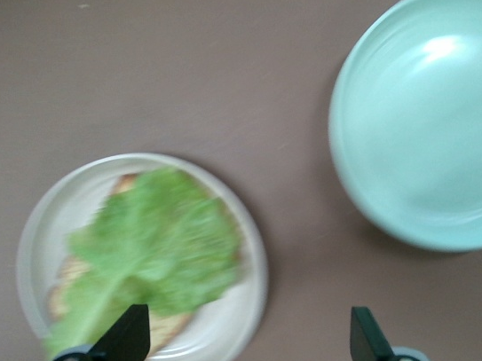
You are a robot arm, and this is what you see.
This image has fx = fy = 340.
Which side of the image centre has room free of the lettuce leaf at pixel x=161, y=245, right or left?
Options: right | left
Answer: right
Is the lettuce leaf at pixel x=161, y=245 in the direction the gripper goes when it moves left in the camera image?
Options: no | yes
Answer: yes
